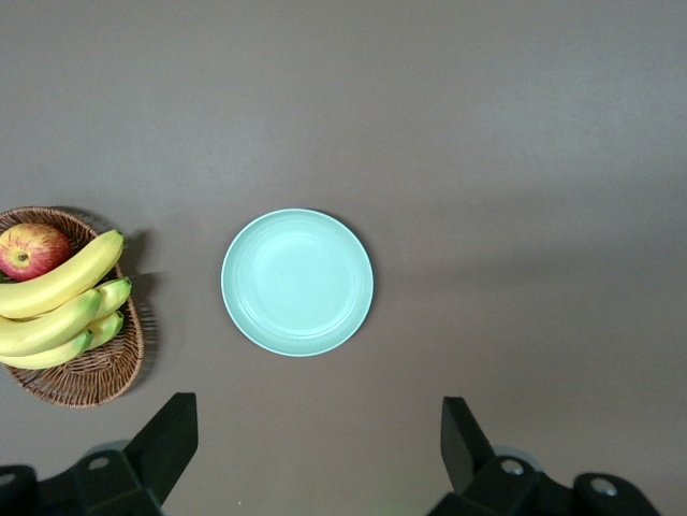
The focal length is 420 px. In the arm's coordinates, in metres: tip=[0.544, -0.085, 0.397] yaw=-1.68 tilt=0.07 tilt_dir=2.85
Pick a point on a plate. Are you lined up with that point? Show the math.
Plate: at (296, 269)
Going straight down, the gripper lands at: (343, 262)
Error right in the picture ≈ -0.062 m
Error up in the picture ≈ -0.009 m
Picture right, in the arm's axes = (cos(yaw), sin(yaw)) = (cos(-1.68), sin(-1.68)) = (-0.109, -0.994)
Picture up, in the arm's axes = (-sin(yaw), cos(yaw)) = (0.994, -0.109)
Move = error right × picture right + error up × picture up = -0.062 × (-0.109, -0.994) + (-0.009) × (0.994, -0.109) = (-0.002, 0.063) m
New position = tip + move = (0.544, -0.085) + (-0.002, 0.063) = (0.542, -0.022) m
Length of the move = √((-0.002)² + 0.063²) = 0.063 m
Lined up (within 0.02 m)? 0.063 ≥ 0.02, so no
